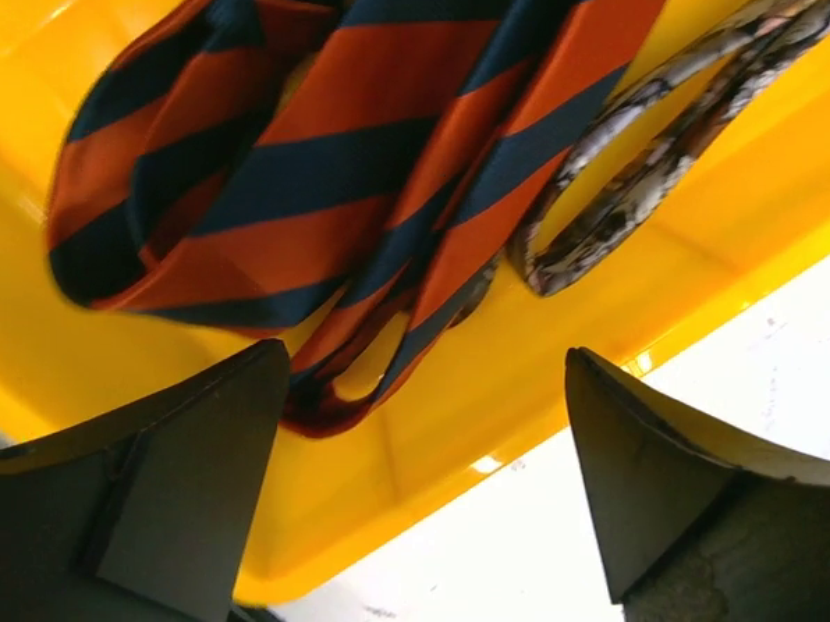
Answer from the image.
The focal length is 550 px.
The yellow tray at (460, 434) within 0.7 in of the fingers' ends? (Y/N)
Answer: N
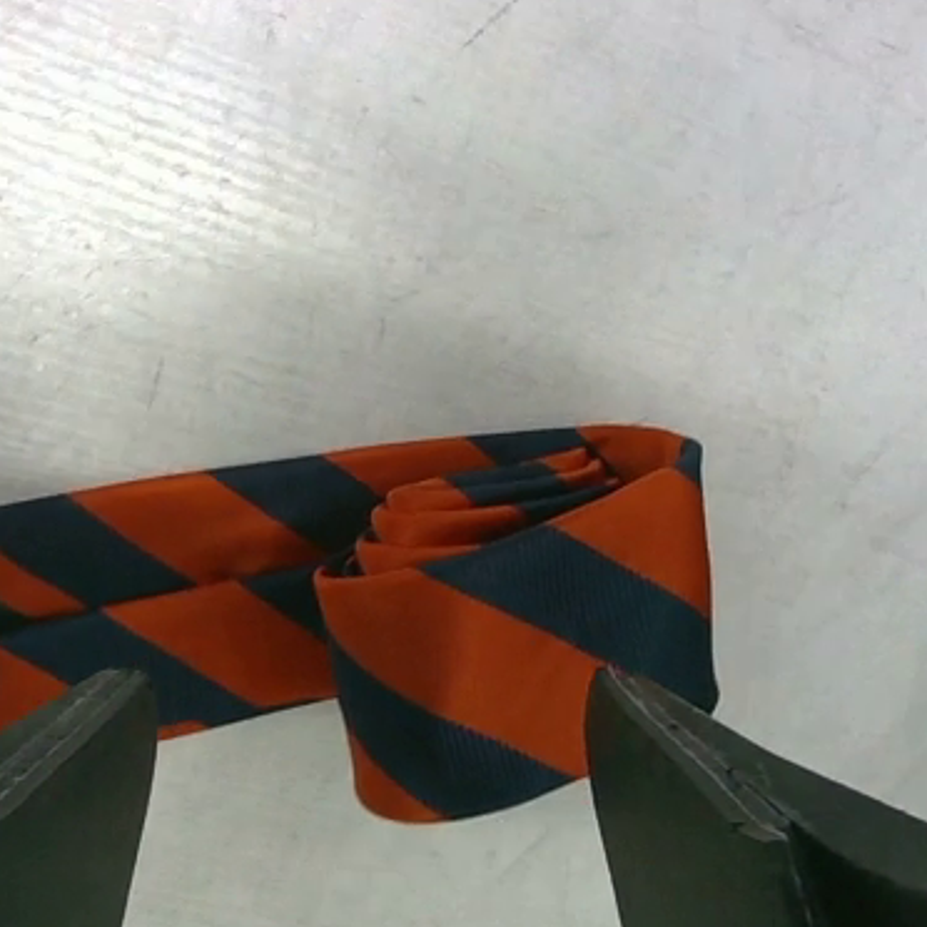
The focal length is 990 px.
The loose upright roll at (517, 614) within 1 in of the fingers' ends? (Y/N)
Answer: N
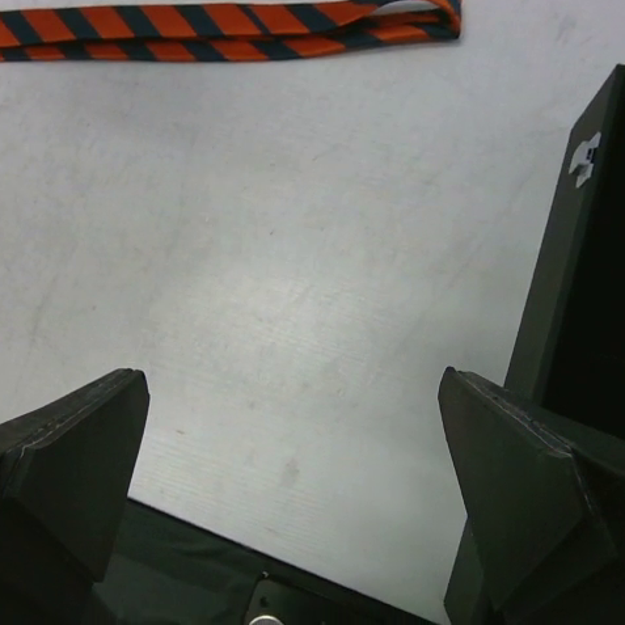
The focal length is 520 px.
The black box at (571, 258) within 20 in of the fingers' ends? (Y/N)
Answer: Y
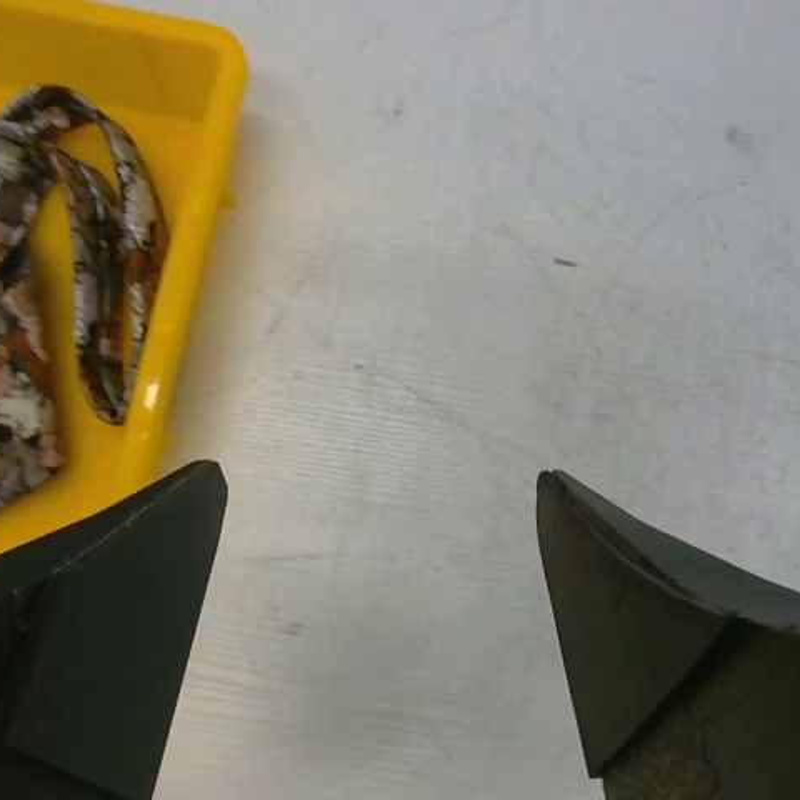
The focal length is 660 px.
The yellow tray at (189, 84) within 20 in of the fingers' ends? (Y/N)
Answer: Y
